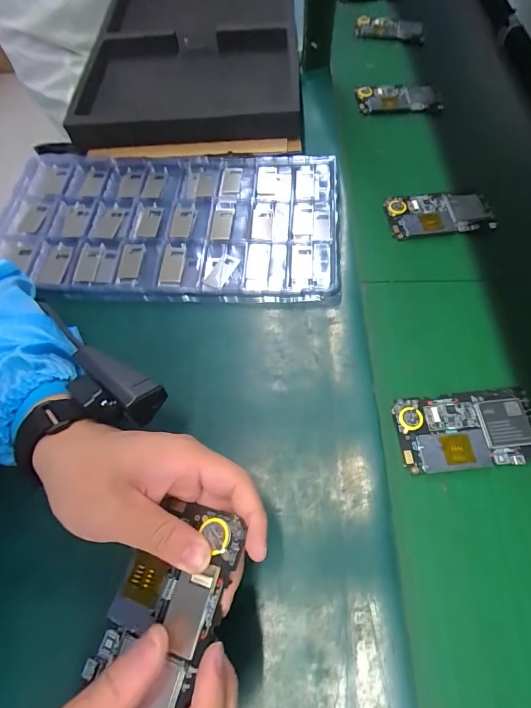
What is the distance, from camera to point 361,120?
528 mm

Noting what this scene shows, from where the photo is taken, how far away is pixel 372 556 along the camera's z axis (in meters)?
0.281

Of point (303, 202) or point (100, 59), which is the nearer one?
point (303, 202)

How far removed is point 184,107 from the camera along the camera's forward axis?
59.0cm

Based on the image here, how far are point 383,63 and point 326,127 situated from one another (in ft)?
0.881

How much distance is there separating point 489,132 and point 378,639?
2.366ft

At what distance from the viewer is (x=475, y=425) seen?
31.9cm

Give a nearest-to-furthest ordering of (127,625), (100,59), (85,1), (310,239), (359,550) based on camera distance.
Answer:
(127,625)
(359,550)
(310,239)
(100,59)
(85,1)

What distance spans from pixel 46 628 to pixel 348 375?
1.015 feet

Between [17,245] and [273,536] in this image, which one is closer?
[273,536]

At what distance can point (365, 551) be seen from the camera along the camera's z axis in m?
0.282

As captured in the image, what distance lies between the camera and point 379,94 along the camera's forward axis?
54.9 centimetres

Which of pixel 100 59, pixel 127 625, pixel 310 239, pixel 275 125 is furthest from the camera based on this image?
pixel 100 59

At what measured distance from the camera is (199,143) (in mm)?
488

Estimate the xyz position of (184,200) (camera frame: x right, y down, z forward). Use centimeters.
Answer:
(-9.7, -18.8, 45.7)

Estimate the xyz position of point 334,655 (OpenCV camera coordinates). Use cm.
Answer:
(4.9, 20.9, 25.8)

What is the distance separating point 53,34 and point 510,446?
1139mm

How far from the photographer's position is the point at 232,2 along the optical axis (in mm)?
671

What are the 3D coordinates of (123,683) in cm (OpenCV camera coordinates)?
(-6.8, 15.8, 18.6)

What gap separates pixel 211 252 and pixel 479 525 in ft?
1.201

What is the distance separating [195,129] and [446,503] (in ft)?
1.656

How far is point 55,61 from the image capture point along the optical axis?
832 millimetres

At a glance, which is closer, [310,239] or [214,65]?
[310,239]
